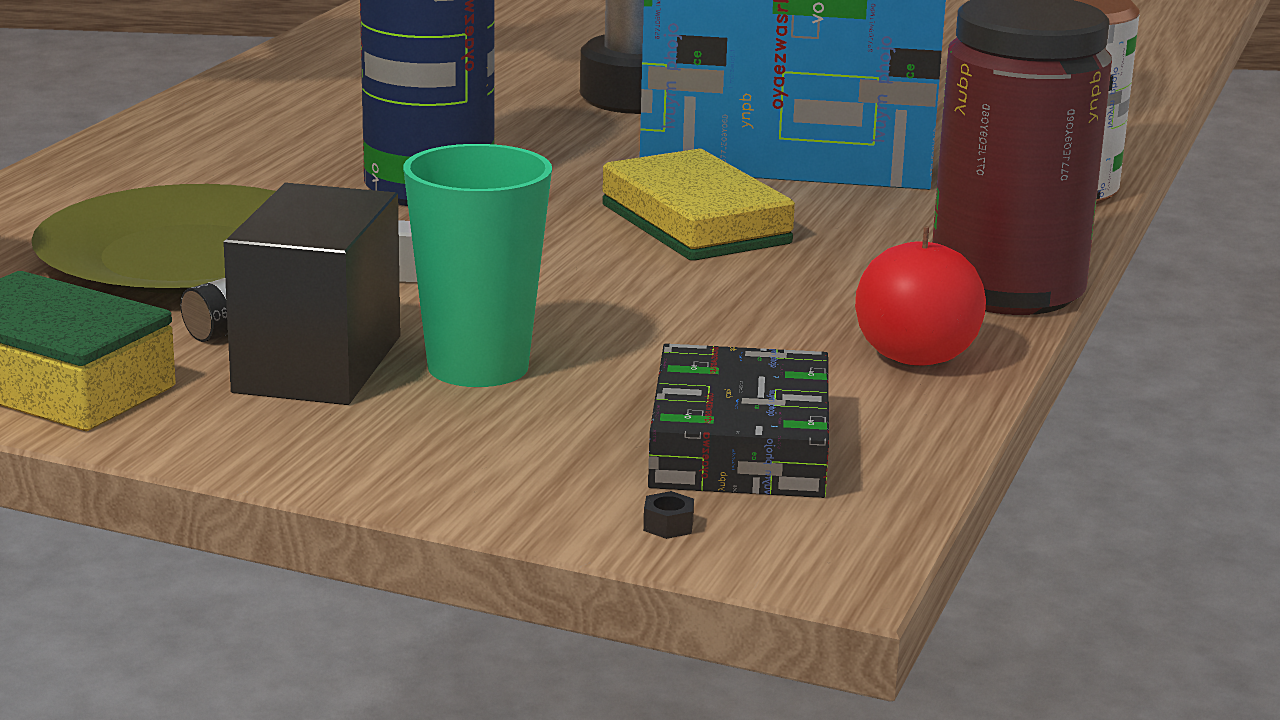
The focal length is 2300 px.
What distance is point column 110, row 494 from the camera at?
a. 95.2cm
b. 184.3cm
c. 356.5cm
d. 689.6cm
a.
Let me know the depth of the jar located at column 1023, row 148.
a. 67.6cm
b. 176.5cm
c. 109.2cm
c.
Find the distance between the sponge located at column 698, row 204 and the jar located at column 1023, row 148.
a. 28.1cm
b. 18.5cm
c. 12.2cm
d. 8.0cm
b.
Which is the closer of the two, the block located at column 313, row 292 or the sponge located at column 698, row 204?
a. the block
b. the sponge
a.
